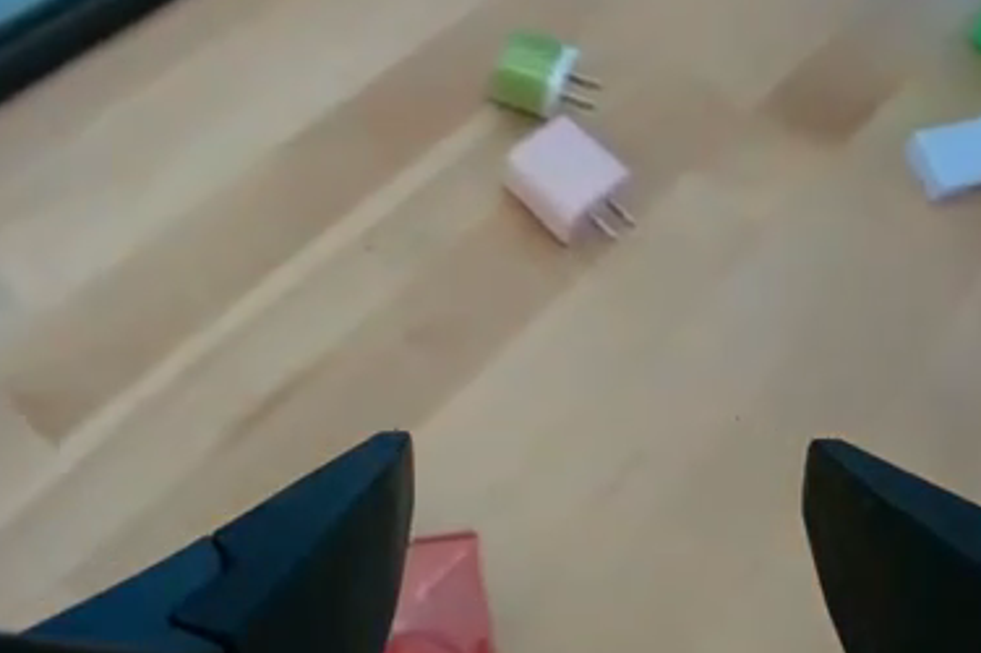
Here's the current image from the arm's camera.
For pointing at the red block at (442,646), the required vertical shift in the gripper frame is down.
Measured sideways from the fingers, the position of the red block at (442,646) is 37 millimeters to the left.
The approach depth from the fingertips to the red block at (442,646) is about 118 millimeters.
